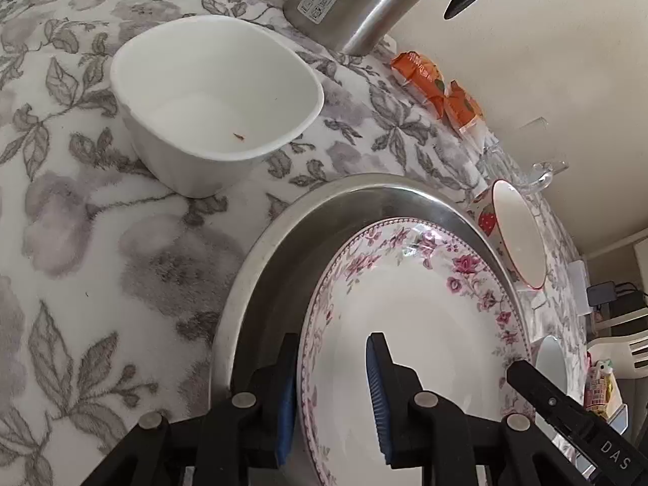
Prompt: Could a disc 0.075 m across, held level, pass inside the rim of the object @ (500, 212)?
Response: yes

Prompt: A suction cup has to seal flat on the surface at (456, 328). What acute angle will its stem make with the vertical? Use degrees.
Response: 15

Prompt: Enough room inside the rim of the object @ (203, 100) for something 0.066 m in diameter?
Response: yes

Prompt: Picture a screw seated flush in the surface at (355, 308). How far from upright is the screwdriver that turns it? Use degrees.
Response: 15

